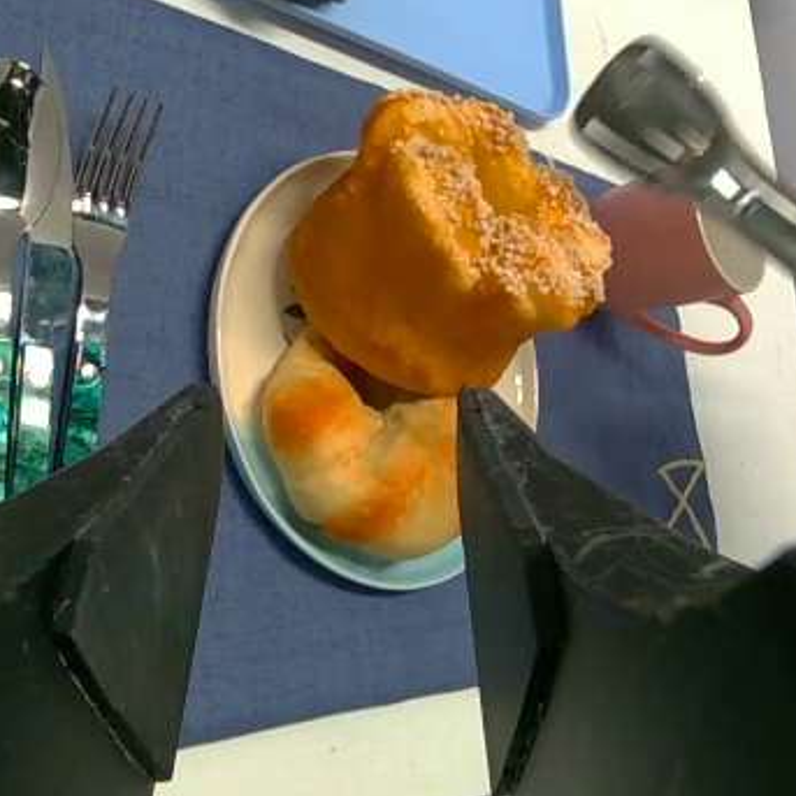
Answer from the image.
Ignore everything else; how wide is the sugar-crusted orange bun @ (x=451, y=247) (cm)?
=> 11.9 centimeters or so.
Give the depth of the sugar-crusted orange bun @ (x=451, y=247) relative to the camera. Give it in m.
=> It's roughly 0.335 meters from the lens.
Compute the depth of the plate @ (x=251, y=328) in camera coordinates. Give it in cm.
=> Close to 38.7 centimeters.
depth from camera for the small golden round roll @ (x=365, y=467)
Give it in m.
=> That's 0.368 meters.
